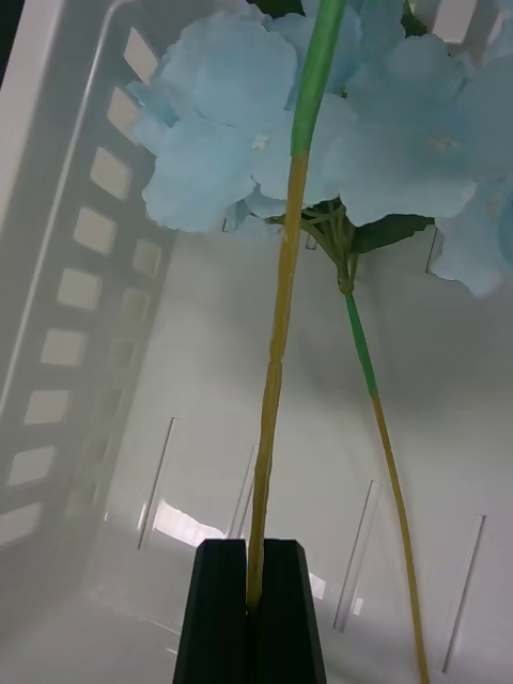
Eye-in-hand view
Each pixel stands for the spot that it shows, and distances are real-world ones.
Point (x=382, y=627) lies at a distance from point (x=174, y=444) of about 13.3 cm.
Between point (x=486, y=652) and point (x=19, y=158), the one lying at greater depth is point (x=486, y=652).
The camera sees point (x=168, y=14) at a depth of 17.1 cm.
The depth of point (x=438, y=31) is 19.1 cm.
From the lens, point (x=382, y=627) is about 19.5 cm away.
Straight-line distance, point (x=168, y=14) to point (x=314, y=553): 25.0 cm.
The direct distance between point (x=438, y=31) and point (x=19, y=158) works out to 19.0 cm.
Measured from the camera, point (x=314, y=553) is 20.4 cm away.
